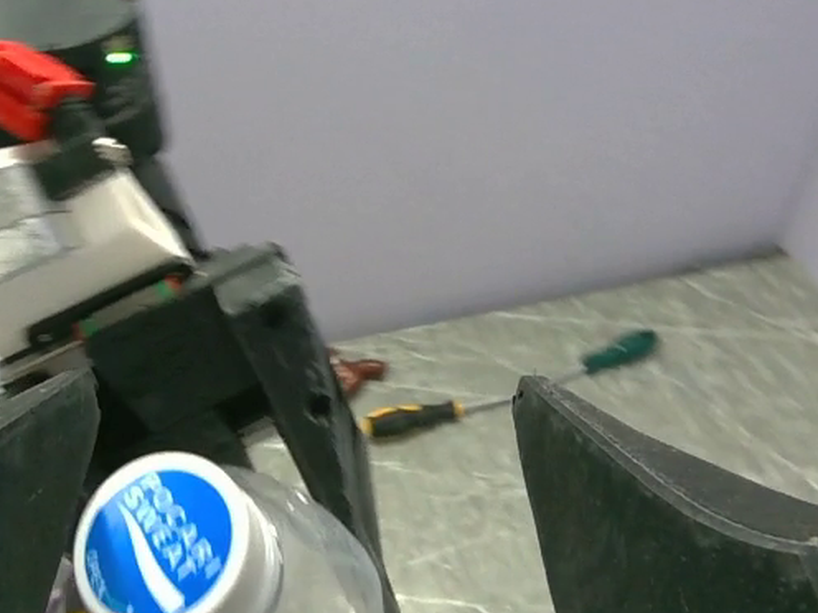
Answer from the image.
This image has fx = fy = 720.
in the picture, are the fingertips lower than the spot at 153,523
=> No
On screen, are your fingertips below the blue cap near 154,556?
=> No
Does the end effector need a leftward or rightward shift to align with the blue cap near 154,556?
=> Left!
